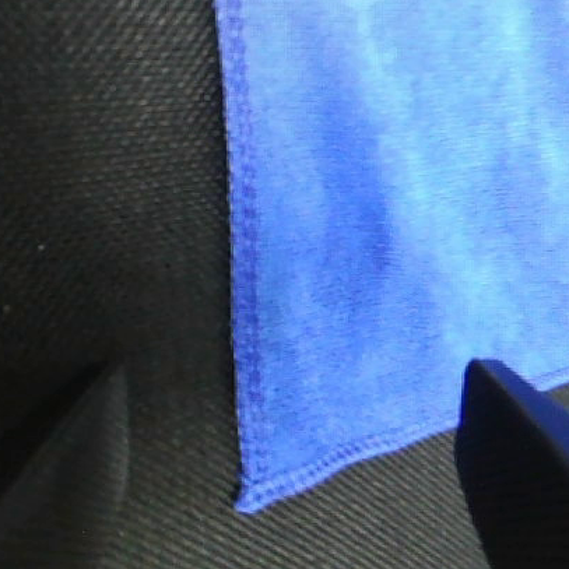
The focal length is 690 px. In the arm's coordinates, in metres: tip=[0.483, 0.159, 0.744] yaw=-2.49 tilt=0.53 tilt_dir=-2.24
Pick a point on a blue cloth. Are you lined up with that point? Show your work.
Blue cloth: at (483, 116)
Spot straight below the gripper: (247, 372)
Offset right in the picture ~ 0.065 m
Offset up in the picture ~ 0.049 m
Picture right, in the arm's axes = (cos(yaw), sin(yaw)) = (cos(-2.49), sin(-2.49)) = (-0.795, -0.606)
Picture up, in the arm's axes = (-sin(yaw), cos(yaw)) = (0.606, -0.795)
Move = offset right * picture right + offset up * picture up = 0.065 * (-0.795, -0.606) + 0.049 * (0.606, -0.795) = (-0.022, -0.078) m
Goal = tip + move = (0.483, 0.159) + (-0.022, -0.078) = (0.461, 0.081) m
Length of the move = sqrt((-0.022)**2 + (-0.078)**2) = 0.081 m
Lined up (within 0.02 m)? 0.081 >= 0.02, so no
